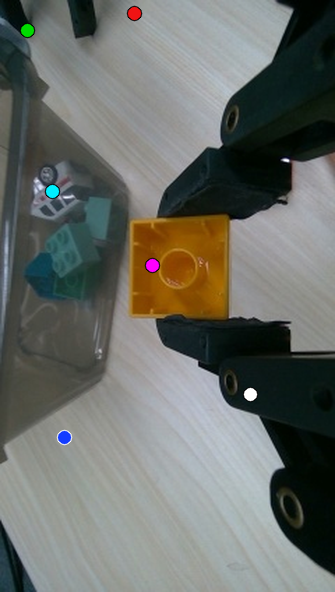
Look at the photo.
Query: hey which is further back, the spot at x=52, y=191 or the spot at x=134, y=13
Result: The spot at x=134, y=13.
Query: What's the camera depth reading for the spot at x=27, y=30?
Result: 31.0 centimetres.
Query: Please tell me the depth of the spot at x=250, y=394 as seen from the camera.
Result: 6.5 centimetres.
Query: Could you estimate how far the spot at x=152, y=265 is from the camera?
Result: 12.2 centimetres.
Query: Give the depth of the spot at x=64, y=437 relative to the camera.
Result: 29.6 centimetres.
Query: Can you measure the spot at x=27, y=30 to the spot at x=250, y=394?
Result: 41.6 centimetres.
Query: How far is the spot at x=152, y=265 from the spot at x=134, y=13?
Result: 27.4 centimetres.
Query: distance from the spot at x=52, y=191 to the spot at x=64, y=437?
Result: 23.6 centimetres.
